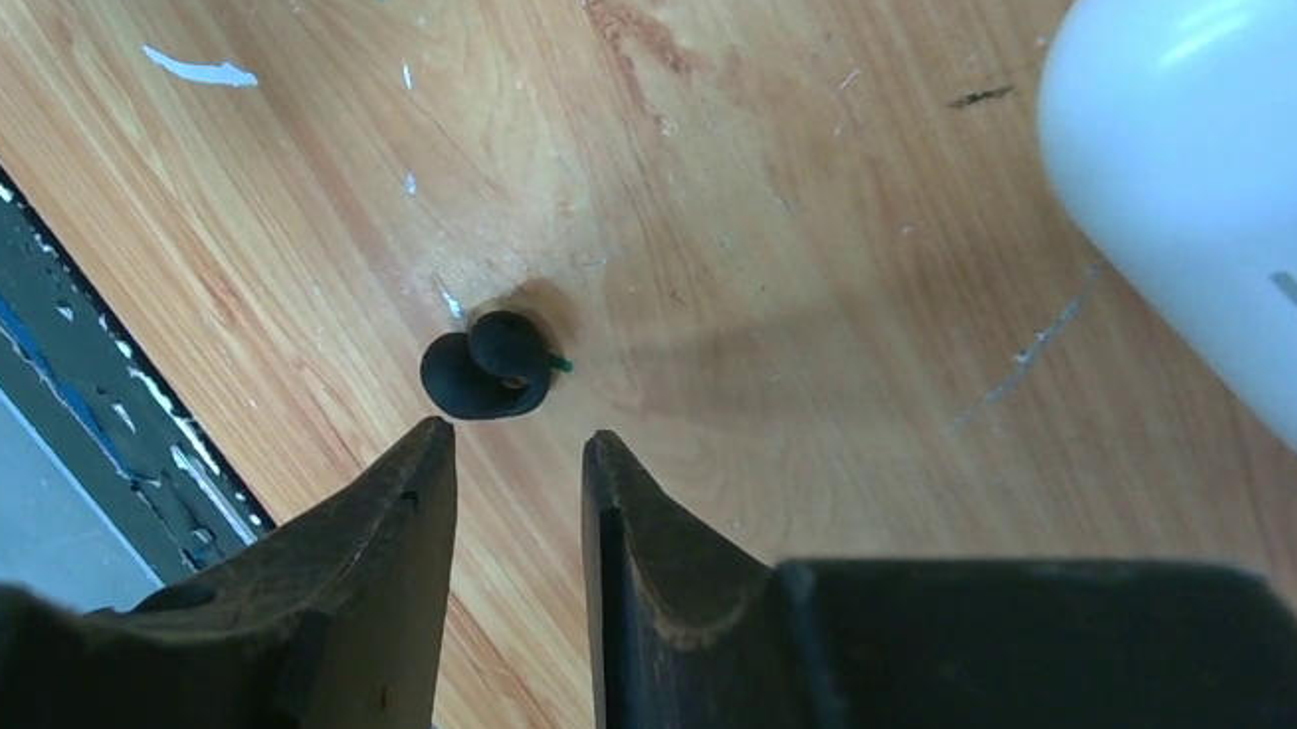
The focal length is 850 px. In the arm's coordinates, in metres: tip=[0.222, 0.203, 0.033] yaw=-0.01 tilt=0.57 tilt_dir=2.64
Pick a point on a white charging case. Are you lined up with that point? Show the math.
White charging case: at (1220, 76)
Going straight down, the gripper lands at: (573, 375)
Gap right in the image ≈ 0.074 m
Gap up in the image ≈ 0.078 m
Image right, in the arm's axes = (cos(yaw), sin(yaw)) = (cos(-0.01), sin(-0.01)) = (1.000, -0.010)
Image up, in the arm's axes = (-sin(yaw), cos(yaw)) = (0.010, 1.000)
Move = gap right * image right + gap up * image up = 0.074 * (1.000, -0.010) + 0.078 * (0.010, 1.000) = (0.075, 0.077) m
Target = tip + move = (0.222, 0.203) + (0.075, 0.077) = (0.297, 0.280) m
Distance to move = sqrt(0.075^2 + 0.077^2) = 0.107 m
Lined up (within 0.02 m)? 0.107 >= 0.02, so no
